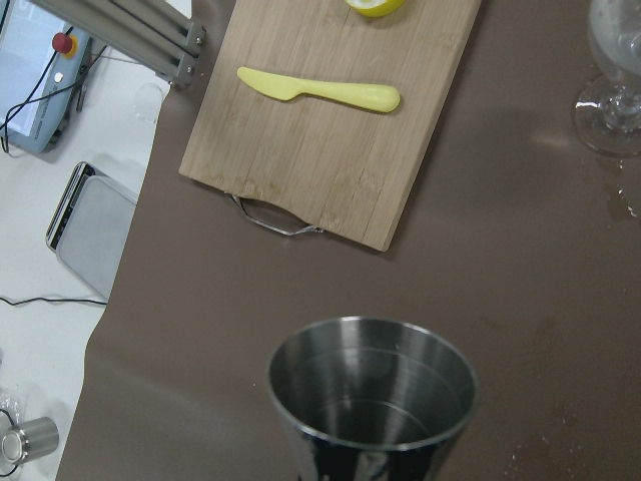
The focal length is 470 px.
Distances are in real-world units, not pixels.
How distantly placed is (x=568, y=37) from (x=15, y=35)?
2.721 ft

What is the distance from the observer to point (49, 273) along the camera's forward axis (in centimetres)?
73.4

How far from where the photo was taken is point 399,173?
0.397 metres

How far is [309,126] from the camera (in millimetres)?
434

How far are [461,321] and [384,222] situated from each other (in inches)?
4.06

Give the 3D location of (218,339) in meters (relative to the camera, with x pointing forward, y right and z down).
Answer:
(0.474, -0.104, 0.098)

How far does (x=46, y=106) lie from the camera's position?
2.367 ft

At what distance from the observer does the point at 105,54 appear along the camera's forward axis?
0.719m

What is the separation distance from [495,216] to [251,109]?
0.252m

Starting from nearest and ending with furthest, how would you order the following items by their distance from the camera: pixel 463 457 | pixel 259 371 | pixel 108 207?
1. pixel 463 457
2. pixel 259 371
3. pixel 108 207

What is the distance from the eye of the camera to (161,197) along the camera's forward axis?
0.516 m

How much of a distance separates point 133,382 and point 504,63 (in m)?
0.486

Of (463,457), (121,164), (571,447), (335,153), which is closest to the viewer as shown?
(571,447)

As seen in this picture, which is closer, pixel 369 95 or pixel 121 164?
pixel 369 95

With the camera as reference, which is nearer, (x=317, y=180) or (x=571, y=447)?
(x=571, y=447)

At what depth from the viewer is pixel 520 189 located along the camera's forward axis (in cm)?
37.2

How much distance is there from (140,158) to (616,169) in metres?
0.588

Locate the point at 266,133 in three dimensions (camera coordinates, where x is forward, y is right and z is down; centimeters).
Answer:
(45.3, -5.3, -10.6)

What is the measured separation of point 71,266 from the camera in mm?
668

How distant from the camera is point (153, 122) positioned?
666mm

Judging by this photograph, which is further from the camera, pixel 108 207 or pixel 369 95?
pixel 108 207

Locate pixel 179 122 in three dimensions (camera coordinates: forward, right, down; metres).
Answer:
(0.511, -0.155, -0.132)

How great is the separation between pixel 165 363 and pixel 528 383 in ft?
1.166
